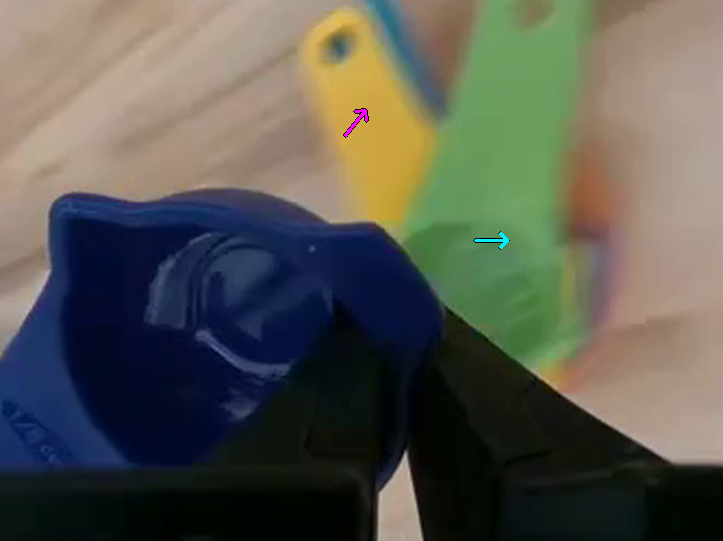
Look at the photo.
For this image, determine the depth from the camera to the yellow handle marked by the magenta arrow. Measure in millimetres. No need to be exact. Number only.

226

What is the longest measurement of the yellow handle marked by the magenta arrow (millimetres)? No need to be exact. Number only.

65

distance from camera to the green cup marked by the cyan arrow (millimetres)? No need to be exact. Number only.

211

